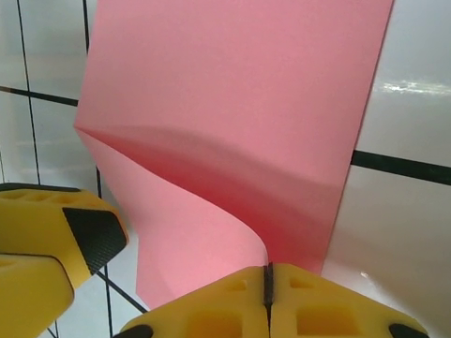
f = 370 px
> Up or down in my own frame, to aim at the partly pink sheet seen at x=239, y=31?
up
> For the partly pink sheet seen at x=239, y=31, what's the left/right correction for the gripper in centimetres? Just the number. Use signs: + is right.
-0.9
